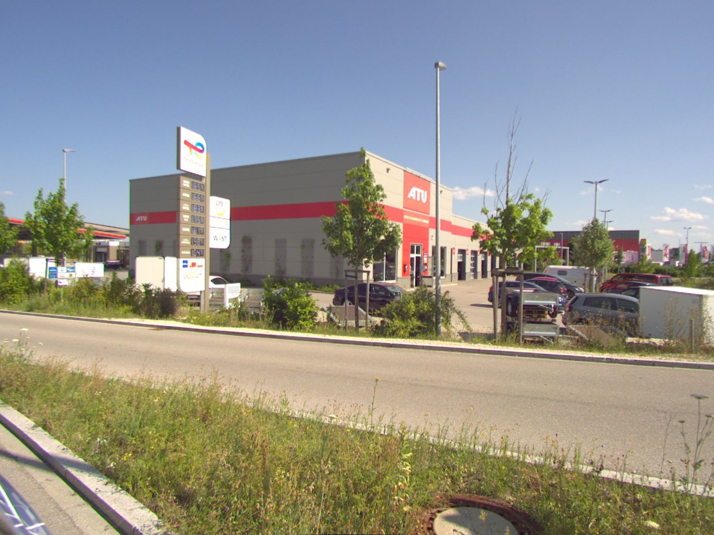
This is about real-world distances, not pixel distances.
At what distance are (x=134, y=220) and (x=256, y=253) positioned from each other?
15.3m

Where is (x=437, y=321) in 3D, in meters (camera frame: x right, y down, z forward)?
(2.36, 1.54, 13.16)

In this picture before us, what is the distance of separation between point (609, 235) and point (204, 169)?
24126 mm

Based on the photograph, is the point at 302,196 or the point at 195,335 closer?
the point at 195,335

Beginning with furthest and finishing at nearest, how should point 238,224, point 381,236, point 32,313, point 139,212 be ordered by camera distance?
point 139,212 > point 238,224 > point 32,313 > point 381,236

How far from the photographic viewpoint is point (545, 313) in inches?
573

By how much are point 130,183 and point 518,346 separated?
40.7 m

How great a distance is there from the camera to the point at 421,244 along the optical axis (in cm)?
3710

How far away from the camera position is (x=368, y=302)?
43.8 feet

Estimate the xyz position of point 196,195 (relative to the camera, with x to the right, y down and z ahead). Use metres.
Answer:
(-5.57, -2.41, 15.34)

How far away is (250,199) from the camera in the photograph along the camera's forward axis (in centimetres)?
3355

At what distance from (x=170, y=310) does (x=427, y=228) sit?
25964mm

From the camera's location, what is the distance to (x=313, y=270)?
30671 millimetres

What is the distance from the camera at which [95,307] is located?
1595 cm

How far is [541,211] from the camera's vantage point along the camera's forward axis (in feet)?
33.9

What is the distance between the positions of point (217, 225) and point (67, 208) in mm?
9002

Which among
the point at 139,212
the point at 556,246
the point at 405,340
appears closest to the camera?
the point at 405,340

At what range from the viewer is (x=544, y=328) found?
13940 mm

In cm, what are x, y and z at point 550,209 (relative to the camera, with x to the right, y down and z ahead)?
(466, -135, 1080)

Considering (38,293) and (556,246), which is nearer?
(556,246)

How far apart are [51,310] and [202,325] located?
7924mm

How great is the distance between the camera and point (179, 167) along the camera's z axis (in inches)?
572

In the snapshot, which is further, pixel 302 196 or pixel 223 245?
pixel 302 196
